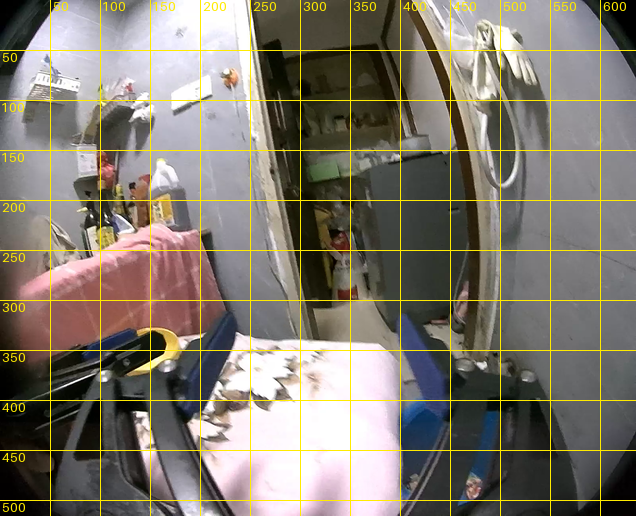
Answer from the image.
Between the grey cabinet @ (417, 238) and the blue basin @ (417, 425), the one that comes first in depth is the blue basin.
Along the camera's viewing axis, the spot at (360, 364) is 334 millimeters out.
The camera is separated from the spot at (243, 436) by 233 millimeters.
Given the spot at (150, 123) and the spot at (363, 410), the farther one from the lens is the spot at (150, 123).
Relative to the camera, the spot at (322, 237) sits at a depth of 1665 millimeters.
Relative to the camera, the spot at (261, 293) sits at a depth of 802 millimeters.
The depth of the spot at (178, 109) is 675 millimeters.
